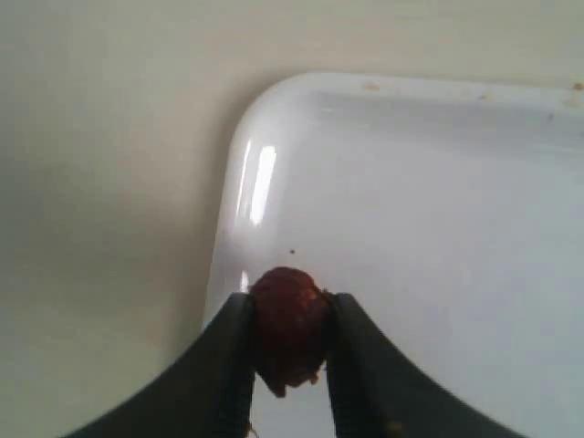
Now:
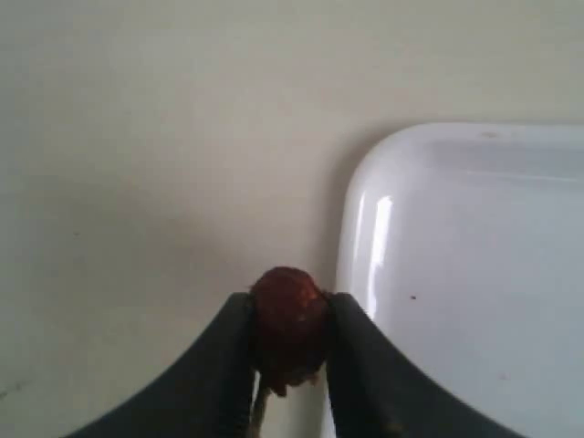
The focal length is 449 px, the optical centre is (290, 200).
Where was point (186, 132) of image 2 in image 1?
[62, 69]
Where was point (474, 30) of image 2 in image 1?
out of view
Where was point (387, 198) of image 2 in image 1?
[271, 149]
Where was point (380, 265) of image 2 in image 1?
[262, 216]
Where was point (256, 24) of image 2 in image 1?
out of view
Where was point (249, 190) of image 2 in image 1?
[131, 136]
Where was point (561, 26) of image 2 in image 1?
out of view
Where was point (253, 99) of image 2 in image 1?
[137, 36]
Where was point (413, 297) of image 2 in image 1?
[292, 252]
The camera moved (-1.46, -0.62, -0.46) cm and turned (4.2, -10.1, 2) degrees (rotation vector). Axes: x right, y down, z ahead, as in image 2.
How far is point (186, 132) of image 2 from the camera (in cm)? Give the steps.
Same point in image 1: (62, 69)
Lens distortion: small
Without the rotation = (62, 69) rotated by (-4.2, 10.1, -2) degrees = (154, 118)
Parallax in x = 154 - 186 = -32 px
Pixels from centre = 154 - 290 = -136 px
Depth = (focal length · move right - pixels from centre · move ahead) / parallax = (449 · (-1.46) - (-136) · (-0.46)) / (-32) = (-655.54 - 62.56) / (-32) = -718.1 / (-32) = 22.4 cm
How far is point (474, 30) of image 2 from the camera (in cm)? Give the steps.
Same point in image 1: out of view, so can't triangulate
Estimated depth ≈ 15.8 cm
